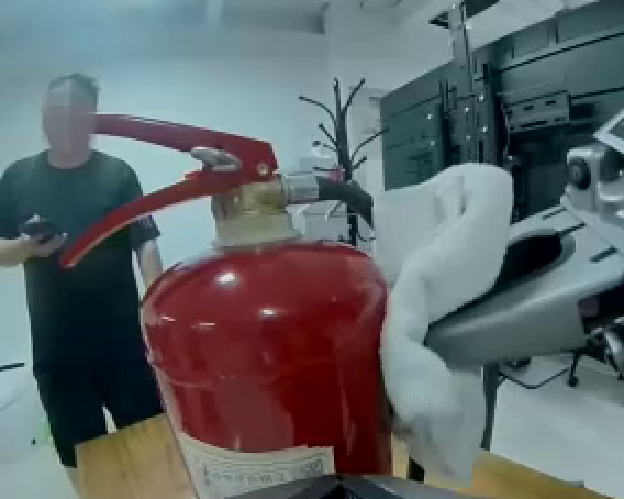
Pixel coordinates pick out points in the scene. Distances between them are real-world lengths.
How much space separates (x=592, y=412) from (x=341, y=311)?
2.068m

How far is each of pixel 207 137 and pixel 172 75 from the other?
2.603 m

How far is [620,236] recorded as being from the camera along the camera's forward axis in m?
0.115

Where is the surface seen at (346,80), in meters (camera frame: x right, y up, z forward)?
(0.255, 1.360, 2.556)

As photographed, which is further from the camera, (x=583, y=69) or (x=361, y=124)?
(x=361, y=124)

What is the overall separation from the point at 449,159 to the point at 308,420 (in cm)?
108.1

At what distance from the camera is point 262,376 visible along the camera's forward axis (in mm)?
116

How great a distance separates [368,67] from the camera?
260.0cm

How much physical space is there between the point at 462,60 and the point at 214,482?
1179 mm

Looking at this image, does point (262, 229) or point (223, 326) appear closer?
point (223, 326)

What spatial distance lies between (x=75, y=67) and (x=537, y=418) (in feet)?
12.080

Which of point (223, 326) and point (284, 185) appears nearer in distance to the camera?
point (223, 326)

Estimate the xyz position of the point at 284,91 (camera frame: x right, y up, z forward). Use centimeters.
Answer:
(-22.0, 123.3, 251.8)

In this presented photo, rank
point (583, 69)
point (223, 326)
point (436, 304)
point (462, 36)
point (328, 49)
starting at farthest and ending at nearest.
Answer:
point (328, 49) > point (462, 36) > point (583, 69) > point (436, 304) > point (223, 326)

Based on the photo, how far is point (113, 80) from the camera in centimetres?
211.1

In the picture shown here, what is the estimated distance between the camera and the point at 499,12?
2309 millimetres

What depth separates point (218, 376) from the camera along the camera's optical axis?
0.378 feet

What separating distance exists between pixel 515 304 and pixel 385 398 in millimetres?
76

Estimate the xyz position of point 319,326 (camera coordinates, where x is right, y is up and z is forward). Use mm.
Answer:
(3, -29, 123)

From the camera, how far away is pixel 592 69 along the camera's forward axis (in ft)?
2.079

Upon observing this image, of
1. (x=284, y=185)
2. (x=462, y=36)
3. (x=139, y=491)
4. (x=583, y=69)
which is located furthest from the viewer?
(x=462, y=36)

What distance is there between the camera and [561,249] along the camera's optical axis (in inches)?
5.87

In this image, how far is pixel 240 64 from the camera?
94.72 inches
